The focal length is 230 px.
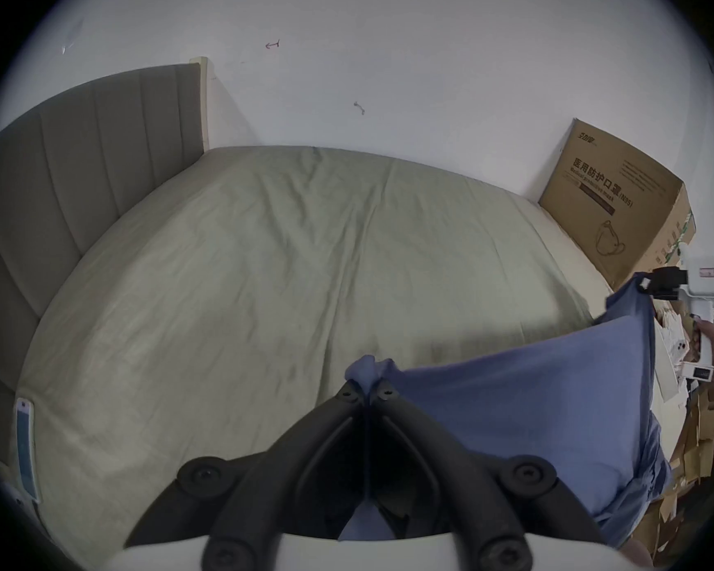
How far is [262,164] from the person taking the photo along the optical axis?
22.47 inches

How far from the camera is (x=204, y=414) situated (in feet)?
0.537

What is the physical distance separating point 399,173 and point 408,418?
70.2 cm

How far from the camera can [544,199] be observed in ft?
2.758

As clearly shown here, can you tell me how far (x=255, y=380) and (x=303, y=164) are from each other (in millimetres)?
588

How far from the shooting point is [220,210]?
1.268 feet

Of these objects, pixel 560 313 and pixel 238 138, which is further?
pixel 238 138

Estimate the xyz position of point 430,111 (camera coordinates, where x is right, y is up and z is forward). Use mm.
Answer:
(258, 627, 659)

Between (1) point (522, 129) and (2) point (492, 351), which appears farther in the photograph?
(1) point (522, 129)

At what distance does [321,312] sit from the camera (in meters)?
0.263

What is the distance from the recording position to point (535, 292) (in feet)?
1.164

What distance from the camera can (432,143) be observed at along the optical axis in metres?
0.747

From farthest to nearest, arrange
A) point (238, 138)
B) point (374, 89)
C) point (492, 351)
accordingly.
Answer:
1. point (238, 138)
2. point (374, 89)
3. point (492, 351)

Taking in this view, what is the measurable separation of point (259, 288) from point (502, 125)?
1016mm

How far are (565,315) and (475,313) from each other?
9.34 inches

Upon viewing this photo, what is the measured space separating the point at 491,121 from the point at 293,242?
894 millimetres

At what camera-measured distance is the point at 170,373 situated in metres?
0.180

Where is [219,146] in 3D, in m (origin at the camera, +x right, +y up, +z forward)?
(-0.548, 0.548, 0.716)

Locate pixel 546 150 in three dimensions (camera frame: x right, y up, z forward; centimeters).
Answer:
(84.6, 61.2, 69.2)

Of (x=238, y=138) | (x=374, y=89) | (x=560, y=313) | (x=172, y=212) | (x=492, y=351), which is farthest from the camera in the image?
(x=238, y=138)

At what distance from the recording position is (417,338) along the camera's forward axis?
0.843 ft

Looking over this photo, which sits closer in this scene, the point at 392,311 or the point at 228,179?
the point at 392,311

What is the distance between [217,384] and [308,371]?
9.2 centimetres
